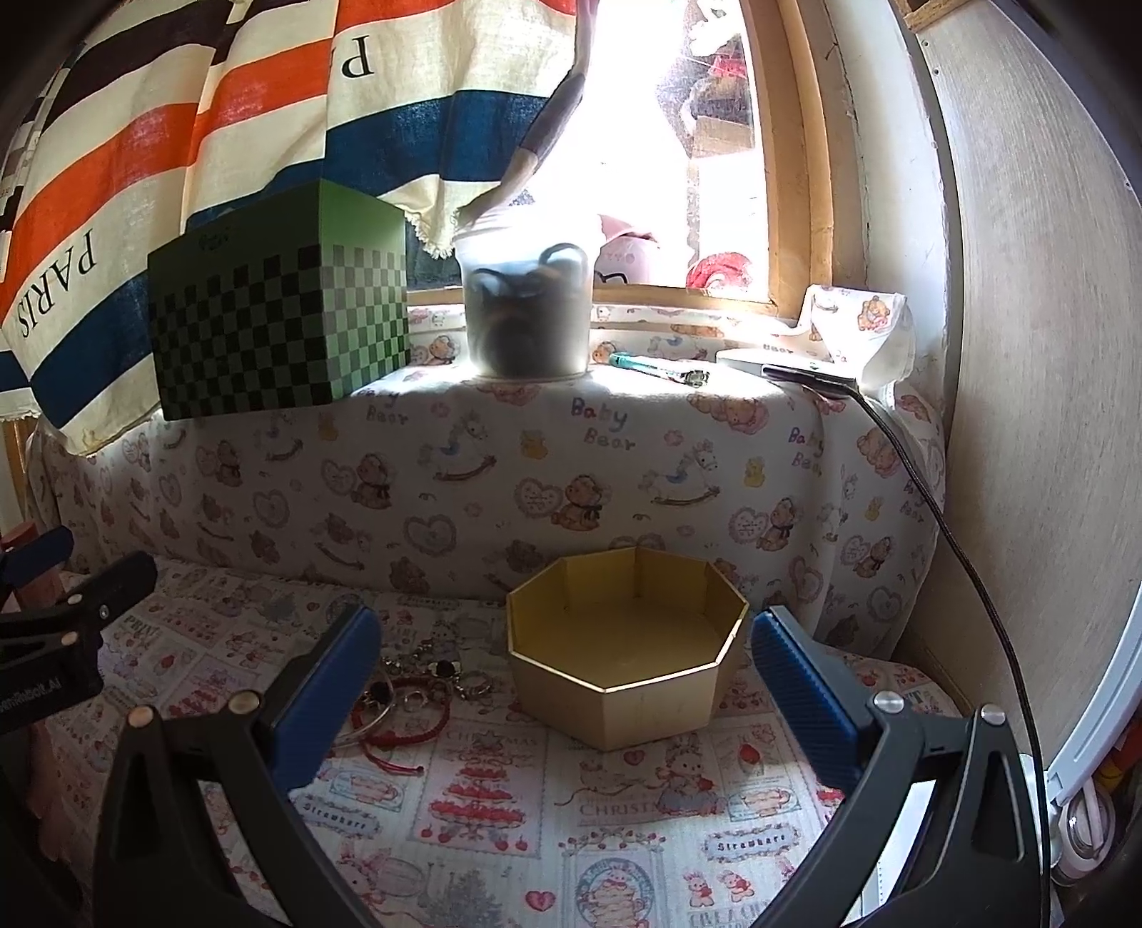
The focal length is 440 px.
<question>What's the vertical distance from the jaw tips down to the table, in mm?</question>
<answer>Around 98 mm</answer>
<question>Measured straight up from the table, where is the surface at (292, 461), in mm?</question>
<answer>Around 97 mm</answer>
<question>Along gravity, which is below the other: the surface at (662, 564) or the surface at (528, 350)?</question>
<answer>The surface at (662, 564)</answer>
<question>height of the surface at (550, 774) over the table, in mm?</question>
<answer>Around 0 mm</answer>
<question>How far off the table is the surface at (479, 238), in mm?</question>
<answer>Around 227 mm</answer>
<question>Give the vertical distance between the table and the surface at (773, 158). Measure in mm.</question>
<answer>Around 363 mm</answer>
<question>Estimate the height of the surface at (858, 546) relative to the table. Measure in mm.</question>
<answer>Around 41 mm</answer>
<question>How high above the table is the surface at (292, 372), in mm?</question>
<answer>Around 159 mm</answer>
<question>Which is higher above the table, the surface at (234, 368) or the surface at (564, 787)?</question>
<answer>The surface at (234, 368)</answer>
